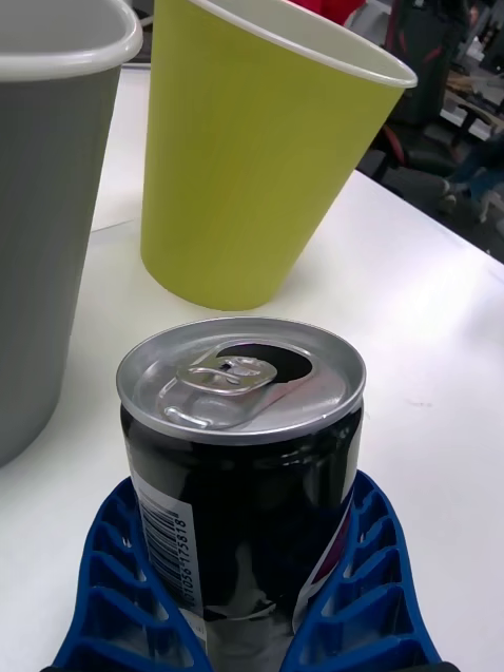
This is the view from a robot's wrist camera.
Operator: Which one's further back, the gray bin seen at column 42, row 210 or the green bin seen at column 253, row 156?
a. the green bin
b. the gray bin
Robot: a
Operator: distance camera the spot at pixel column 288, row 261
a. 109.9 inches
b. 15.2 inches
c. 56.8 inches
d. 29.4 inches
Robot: b
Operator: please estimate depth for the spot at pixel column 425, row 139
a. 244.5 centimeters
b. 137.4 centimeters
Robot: a
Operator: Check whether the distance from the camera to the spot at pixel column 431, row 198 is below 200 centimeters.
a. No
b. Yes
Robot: a
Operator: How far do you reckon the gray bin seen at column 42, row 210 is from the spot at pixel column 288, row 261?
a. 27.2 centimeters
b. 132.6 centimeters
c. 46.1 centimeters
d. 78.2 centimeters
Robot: a
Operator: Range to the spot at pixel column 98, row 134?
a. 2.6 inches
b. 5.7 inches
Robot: b
